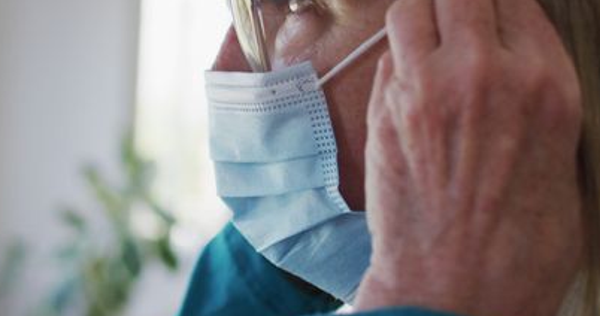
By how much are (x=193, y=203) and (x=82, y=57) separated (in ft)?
3.36

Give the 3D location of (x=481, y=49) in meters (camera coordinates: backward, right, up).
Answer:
(-0.66, 0.12, 0.07)

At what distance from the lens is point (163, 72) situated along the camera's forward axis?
421 cm

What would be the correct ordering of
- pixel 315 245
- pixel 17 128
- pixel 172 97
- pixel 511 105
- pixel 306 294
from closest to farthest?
pixel 511 105, pixel 315 245, pixel 306 294, pixel 17 128, pixel 172 97

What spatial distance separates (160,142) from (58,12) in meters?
0.86

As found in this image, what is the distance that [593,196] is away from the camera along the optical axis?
0.75 metres

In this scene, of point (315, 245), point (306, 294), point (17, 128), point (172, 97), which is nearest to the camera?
point (315, 245)

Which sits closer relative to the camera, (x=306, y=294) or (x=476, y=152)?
(x=476, y=152)

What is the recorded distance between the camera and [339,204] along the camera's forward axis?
0.94 metres

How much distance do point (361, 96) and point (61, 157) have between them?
3.05 meters

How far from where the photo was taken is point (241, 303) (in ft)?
4.21

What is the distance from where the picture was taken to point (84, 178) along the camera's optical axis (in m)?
3.73

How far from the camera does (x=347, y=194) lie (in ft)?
3.07

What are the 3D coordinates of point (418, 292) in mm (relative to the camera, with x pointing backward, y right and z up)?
(-655, 80, -91)

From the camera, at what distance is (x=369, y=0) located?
873 mm

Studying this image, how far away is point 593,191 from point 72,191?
326 cm

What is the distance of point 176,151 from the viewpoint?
14.4ft

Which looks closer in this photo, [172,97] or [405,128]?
[405,128]

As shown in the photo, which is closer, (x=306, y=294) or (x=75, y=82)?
(x=306, y=294)

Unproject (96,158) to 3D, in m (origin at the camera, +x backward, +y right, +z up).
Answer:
(-3.87, -0.81, 0.00)

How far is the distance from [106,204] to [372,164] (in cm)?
271

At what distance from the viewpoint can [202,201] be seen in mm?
4546

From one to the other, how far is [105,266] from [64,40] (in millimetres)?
937
